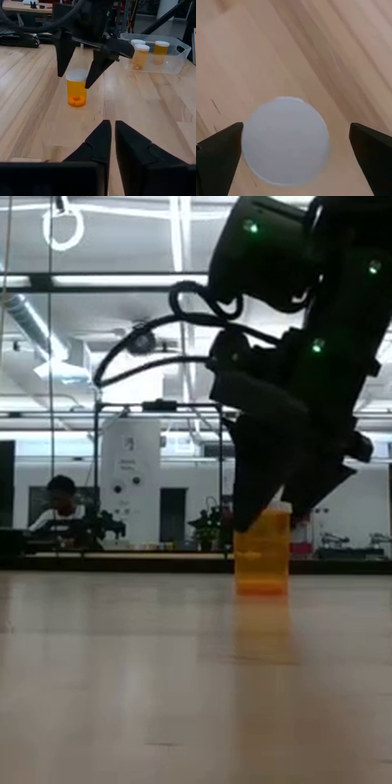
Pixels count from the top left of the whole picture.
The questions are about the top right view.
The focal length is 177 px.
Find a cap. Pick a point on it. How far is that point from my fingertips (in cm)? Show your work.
Where the fingertips would meet: at (298, 129), depth ≈ 10.9 cm
Cap: at (286, 139), depth ≈ 9.0 cm
Ahead = object depth - fingertip depth = 9.0 - 10.9 = -1.9 cm
Right of the fingertips ≈ -0.8 cm
Down from the fingertips ≈ 0.2 cm
Total distance = √(ahead² + right² + down²) = √((-1.9)² + (-0.8)² + 0.2²) = 2.1 cm
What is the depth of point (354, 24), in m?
0.172
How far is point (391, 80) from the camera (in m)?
0.166
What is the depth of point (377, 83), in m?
0.166
